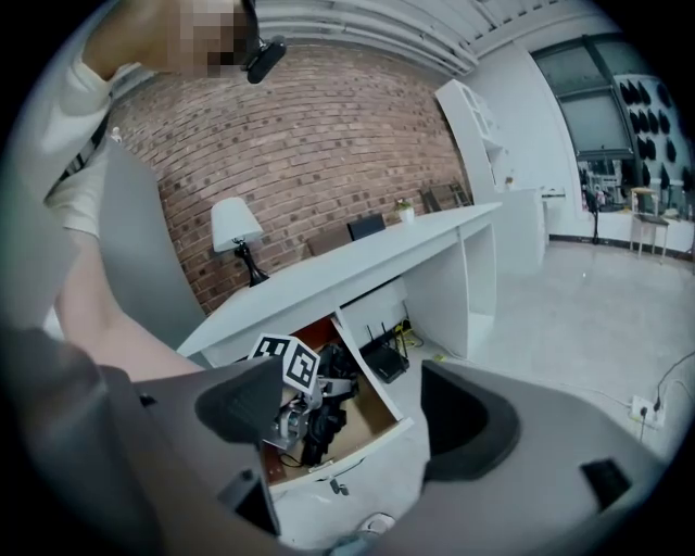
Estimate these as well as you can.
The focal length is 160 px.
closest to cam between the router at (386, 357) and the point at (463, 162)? The router at (386, 357)
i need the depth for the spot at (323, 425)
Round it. About 27 cm
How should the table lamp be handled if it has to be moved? Hold its base, keep it upright
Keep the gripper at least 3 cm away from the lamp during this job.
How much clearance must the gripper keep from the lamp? At least 3 cm
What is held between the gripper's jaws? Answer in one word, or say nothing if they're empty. Nothing
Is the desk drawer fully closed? No, it's open
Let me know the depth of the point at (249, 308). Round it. About 33 cm
